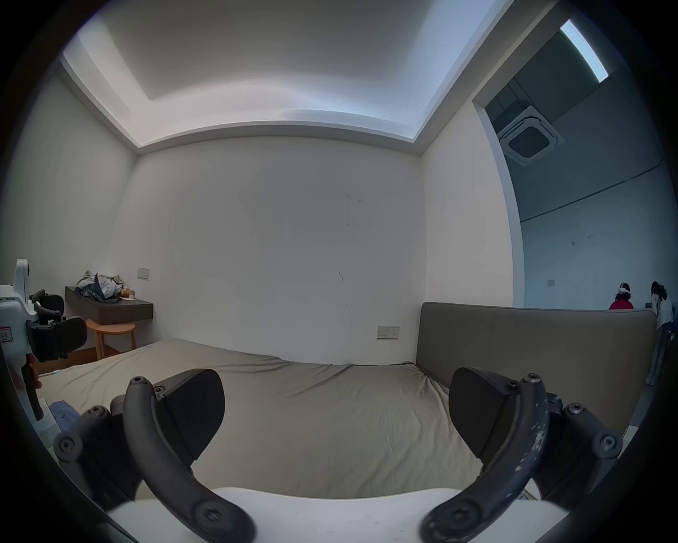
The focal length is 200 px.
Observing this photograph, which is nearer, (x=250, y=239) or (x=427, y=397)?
(x=427, y=397)

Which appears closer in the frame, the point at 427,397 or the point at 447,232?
the point at 427,397

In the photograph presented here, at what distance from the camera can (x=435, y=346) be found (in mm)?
1168

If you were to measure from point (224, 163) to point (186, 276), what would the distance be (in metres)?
1.024

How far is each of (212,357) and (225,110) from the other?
221.1 cm

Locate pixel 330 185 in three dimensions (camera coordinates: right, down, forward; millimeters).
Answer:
(-69, -695, 1504)

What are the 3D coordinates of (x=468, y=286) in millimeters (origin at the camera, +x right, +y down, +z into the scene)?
(750, 85, 1009)

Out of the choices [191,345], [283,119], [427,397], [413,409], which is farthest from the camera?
[283,119]

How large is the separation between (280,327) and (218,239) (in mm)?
830

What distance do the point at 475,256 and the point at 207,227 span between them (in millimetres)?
1880

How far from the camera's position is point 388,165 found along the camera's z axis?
158.6 cm

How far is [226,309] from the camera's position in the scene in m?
1.318

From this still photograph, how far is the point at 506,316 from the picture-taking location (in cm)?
64.4

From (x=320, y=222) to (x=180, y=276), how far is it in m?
1.220

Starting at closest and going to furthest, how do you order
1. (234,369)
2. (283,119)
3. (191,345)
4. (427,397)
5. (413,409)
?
(413,409), (427,397), (234,369), (191,345), (283,119)

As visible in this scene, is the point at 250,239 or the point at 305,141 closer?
the point at 250,239

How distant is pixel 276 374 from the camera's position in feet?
3.479

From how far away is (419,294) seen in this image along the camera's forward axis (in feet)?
4.909

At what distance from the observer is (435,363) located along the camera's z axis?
1123mm

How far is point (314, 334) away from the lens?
138.0 centimetres

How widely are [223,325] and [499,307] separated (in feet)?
5.616

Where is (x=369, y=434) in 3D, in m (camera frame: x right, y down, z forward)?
(0.114, 0.609, 0.588)

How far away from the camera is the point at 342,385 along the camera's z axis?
1034 mm
